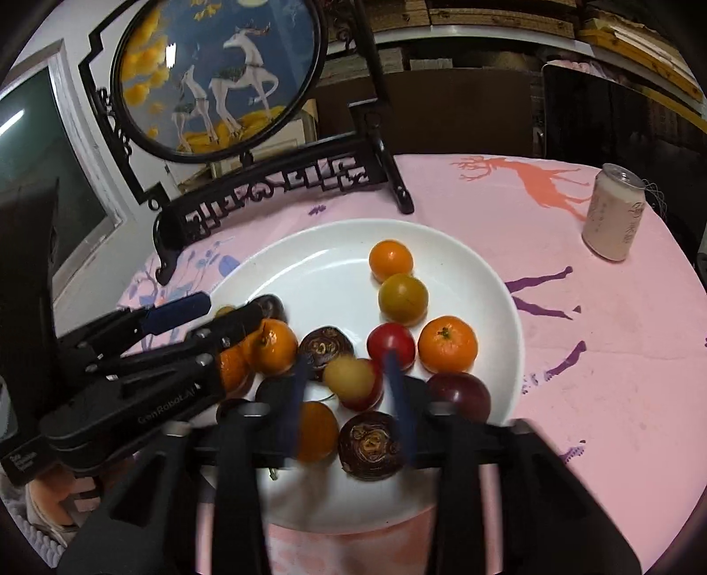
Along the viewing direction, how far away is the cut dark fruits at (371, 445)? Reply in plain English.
The cut dark fruits at (371, 445) sits about 12 centimeters away.

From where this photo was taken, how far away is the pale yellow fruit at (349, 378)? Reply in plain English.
About 14 centimeters from the camera.

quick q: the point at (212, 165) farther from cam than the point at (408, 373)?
yes

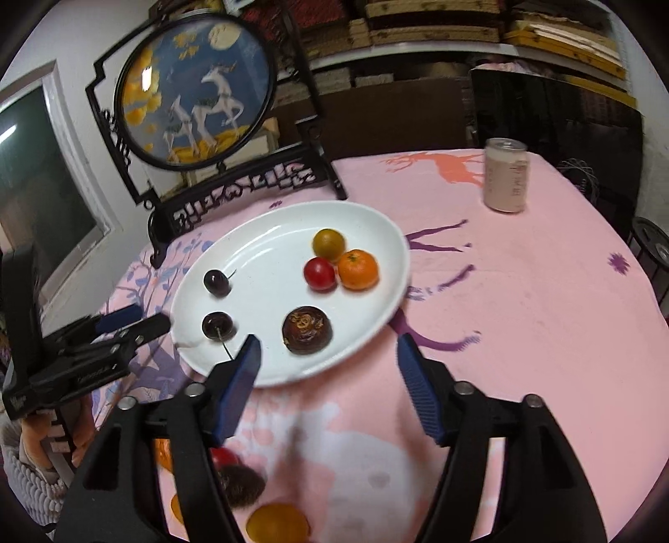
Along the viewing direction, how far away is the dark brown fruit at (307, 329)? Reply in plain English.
The dark brown fruit at (307, 329) sits about 19 centimeters away.

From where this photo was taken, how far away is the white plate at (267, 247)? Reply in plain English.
About 33 centimeters from the camera.

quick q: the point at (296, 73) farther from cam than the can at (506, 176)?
yes

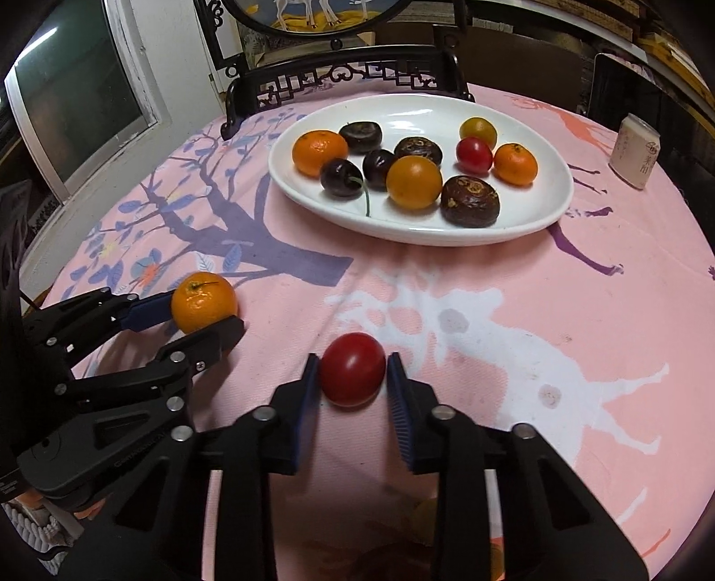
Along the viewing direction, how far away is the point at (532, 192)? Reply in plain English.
The point at (532, 192) sits about 18 centimeters away.

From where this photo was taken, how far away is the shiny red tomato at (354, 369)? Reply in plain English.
About 11 centimeters from the camera.

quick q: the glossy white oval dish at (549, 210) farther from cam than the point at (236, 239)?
no

